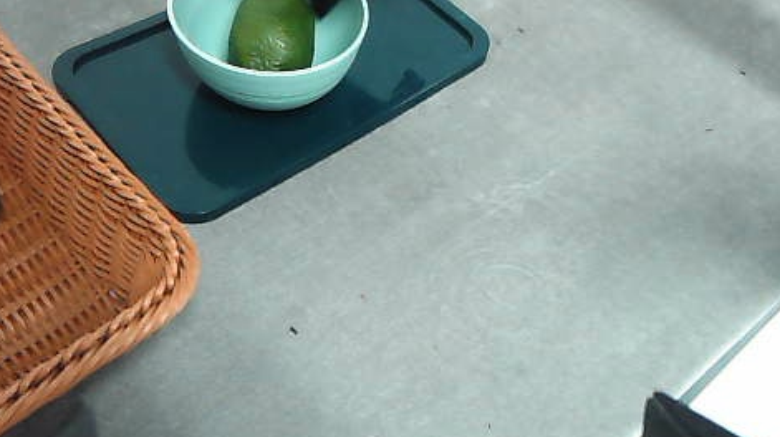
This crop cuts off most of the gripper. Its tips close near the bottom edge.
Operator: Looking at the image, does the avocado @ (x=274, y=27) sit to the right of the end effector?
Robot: No.
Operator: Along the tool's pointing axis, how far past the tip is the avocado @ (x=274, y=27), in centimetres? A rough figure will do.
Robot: 37 cm.
